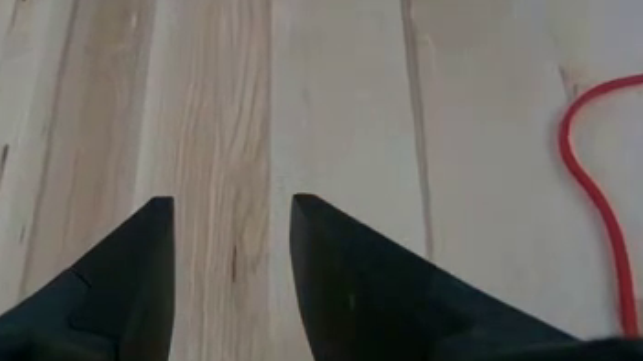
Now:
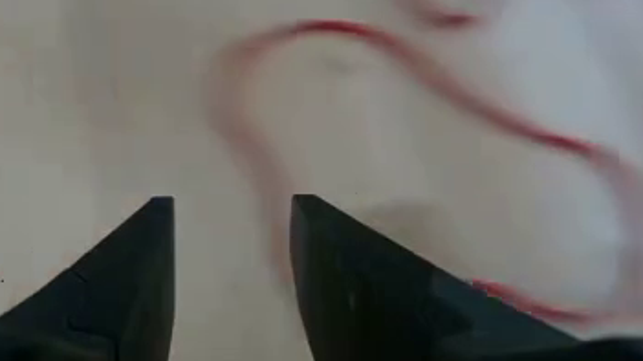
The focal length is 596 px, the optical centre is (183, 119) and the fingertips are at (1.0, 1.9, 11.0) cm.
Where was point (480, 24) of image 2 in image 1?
out of view
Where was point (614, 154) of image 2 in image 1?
out of view
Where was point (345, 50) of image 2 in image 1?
out of view
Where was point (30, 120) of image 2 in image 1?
[350, 125]
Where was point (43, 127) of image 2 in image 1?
[363, 134]
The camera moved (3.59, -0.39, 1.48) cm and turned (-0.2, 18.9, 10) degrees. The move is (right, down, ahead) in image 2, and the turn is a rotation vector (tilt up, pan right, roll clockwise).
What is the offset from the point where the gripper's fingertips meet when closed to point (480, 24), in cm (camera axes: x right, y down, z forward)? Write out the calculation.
In image 1: out of view, so can't triangulate
Depth by eye ≈ 19.6 cm
Right of the camera = (x - centre x) · depth / focal length = (480 - 183) · 19.6 / 596 = 9.8 cm
Down from the camera = (y - centre y) · depth / focal length = (24 - 119) · 19.6 / 596 = -3.1 cm
Offset = (right, down, depth) - fingertips = (9.8, -3.1, 19.6) - (1.0, 1.9, 11.0) = (8.8, -5.0, 8.6) cm
Between the fingers? no
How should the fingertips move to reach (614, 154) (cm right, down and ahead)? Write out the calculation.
In image 1: out of view, so can't triangulate
Depth by eye ≈ 17.6 cm
Right of the camera ≈ 12.9 cm
Down from the camera ≈ 1.1 cm
Offset = (right, down, depth) - fingertips = (12.9, 1.1, 17.6) - (1.0, 1.9, 11.0) = (11.9, -0.8, 6.6) cm
Between the fingers? no
